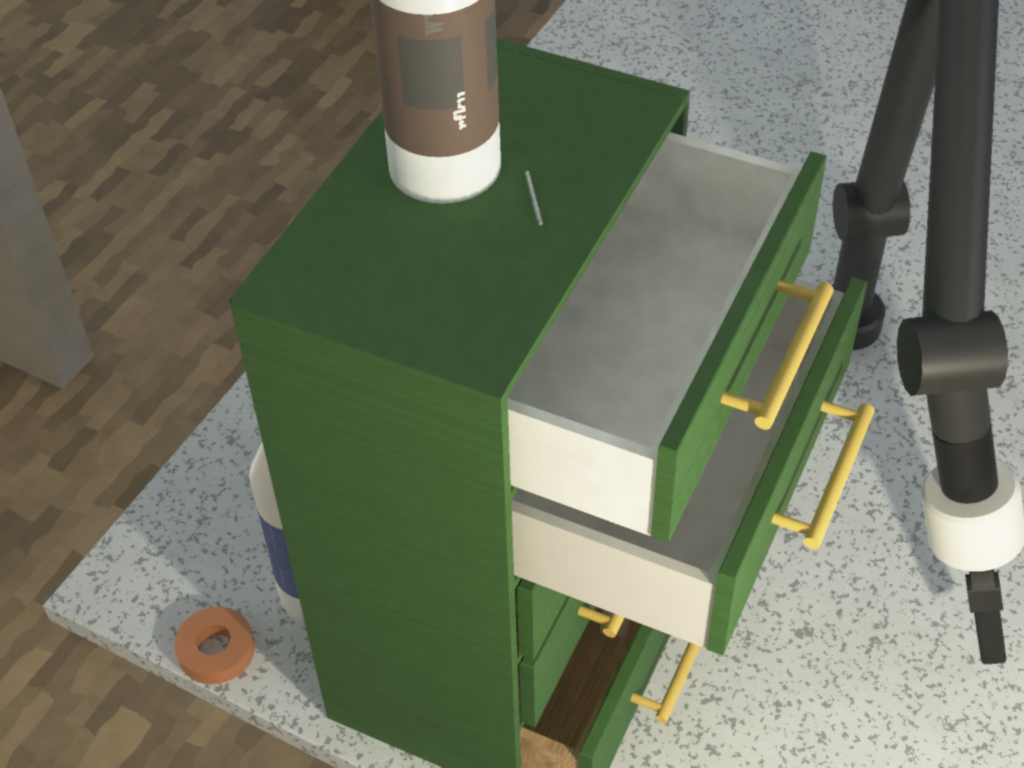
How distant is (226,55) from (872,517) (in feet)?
6.855

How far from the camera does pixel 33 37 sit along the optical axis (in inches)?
126.51

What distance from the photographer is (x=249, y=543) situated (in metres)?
1.480

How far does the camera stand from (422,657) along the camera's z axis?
3.886 ft

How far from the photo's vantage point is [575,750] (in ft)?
4.054

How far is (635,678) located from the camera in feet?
4.208

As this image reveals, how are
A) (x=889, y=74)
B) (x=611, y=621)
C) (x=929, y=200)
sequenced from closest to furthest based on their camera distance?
(x=929, y=200)
(x=611, y=621)
(x=889, y=74)

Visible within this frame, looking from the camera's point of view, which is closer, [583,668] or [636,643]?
[636,643]

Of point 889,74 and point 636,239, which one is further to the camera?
point 889,74

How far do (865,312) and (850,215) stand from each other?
0.500 ft

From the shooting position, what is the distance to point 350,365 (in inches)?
36.95

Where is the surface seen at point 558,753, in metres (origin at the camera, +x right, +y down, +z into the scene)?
(0.038, 0.301, 1.237)

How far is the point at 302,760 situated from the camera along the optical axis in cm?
211.3

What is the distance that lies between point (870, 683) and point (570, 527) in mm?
499

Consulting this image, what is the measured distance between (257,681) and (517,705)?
30.6 cm

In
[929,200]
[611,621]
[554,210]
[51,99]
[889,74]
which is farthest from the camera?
[51,99]

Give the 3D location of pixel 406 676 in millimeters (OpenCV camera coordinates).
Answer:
(-85, 236, 1222)

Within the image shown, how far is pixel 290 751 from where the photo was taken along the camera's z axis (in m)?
2.122

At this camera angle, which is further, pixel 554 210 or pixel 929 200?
pixel 929 200

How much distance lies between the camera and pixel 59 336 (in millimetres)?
2503

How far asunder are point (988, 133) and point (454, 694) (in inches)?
23.31

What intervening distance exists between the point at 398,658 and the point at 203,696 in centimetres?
28.1

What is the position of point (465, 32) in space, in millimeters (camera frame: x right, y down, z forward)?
(-28, -211, 910)
